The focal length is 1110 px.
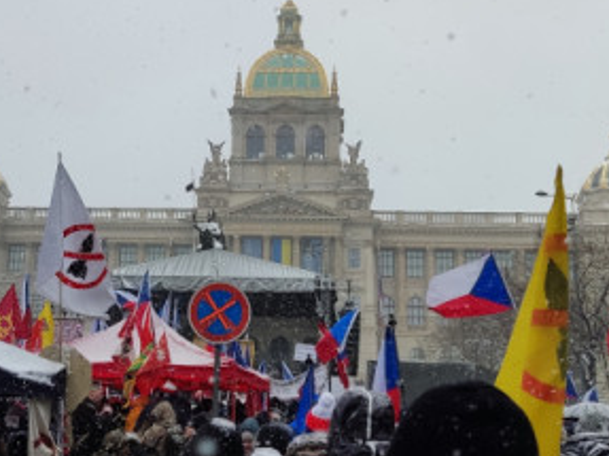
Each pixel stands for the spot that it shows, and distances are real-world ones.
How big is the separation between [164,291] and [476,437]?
96.6ft

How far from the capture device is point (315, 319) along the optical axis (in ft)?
109

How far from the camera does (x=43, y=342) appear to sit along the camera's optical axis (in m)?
17.9

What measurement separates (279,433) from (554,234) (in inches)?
200

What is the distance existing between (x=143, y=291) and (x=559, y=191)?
16.1 meters

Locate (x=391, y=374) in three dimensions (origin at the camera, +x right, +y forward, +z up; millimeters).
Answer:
(740, 9718, -1258)

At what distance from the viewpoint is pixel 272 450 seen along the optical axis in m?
8.57

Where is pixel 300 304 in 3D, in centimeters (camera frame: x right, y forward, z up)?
(-16, 3317, -226)

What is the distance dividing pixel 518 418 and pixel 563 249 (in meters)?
1.94

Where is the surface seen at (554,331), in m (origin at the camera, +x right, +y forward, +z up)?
(0.90, 4.11, -0.37)

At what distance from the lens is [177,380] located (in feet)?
63.9

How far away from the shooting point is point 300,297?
107ft

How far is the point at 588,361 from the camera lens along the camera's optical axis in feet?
133

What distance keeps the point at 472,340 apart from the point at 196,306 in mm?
48022

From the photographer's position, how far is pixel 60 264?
11.9 meters

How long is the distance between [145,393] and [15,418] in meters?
4.68

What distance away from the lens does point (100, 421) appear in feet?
46.5

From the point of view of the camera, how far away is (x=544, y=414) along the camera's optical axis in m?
4.00
